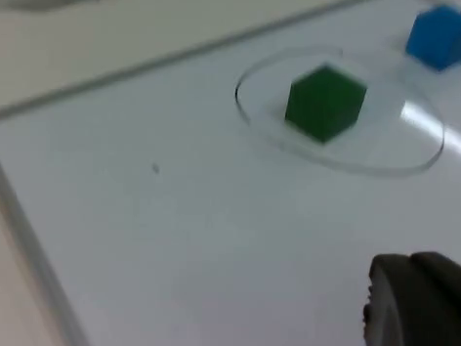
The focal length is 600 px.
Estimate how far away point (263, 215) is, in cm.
50.2
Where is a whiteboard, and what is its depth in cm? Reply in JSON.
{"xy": [181, 238], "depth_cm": 48.3}
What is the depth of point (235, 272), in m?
0.460
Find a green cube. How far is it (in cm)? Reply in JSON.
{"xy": [326, 104], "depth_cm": 53.7}
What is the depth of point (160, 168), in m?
0.543
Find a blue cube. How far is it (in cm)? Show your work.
Position in the image: (441, 36)
Edge pixels: (427, 67), (456, 8)
Size in the image = √((456 − 427)² + (67 − 8)²) = 66 px
True size ≈ 6.8 cm
Distance from the camera = focal length × true size ÷ size in the image = 600 × 6.8 ÷ 66 = 61.8 cm
